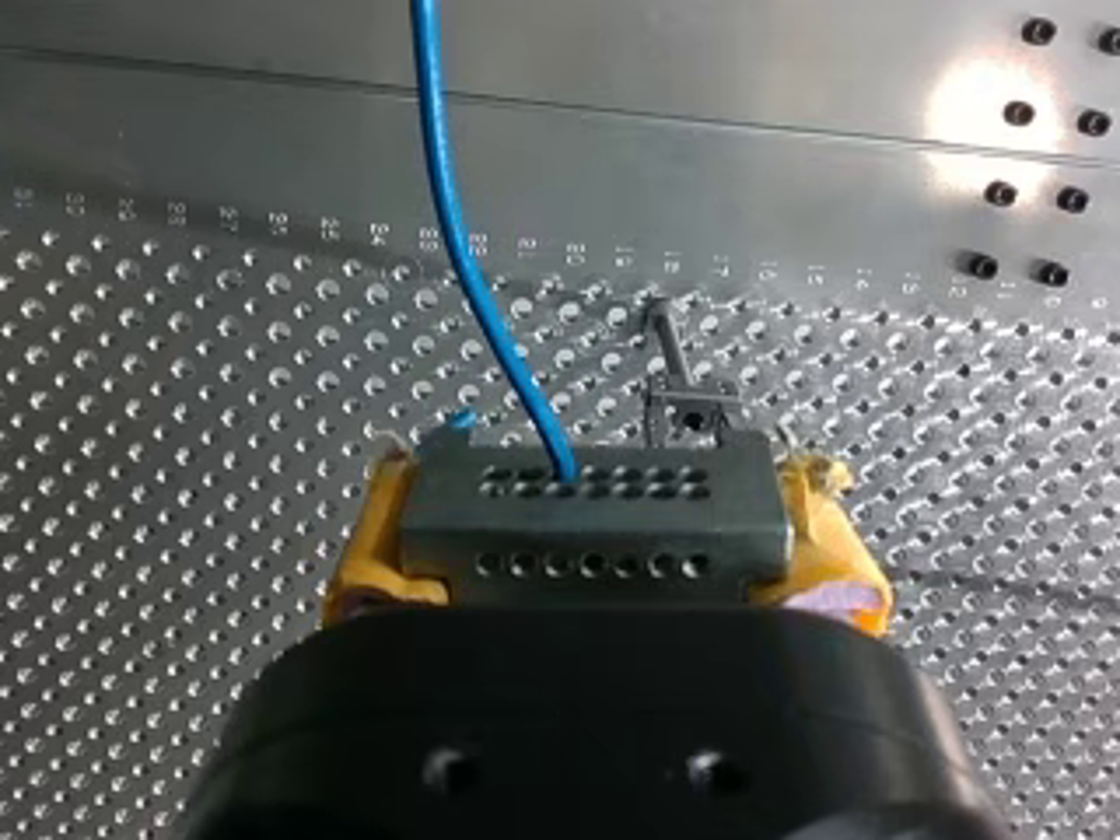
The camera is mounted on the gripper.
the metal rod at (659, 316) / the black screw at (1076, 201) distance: 17 cm
